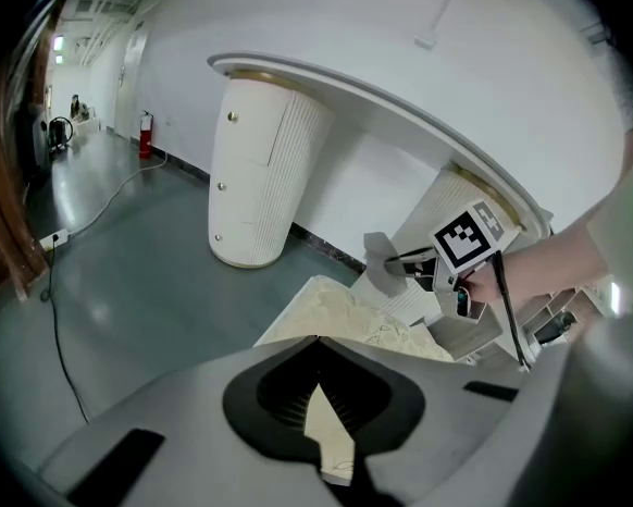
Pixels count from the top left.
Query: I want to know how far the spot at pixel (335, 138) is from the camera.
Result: 0.75 metres
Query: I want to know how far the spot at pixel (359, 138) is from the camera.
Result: 0.72 metres
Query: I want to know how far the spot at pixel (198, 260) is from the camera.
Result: 0.68 metres
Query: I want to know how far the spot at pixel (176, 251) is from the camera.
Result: 0.66 metres
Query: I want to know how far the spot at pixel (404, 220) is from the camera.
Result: 0.84 metres
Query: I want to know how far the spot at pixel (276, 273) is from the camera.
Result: 0.82 metres
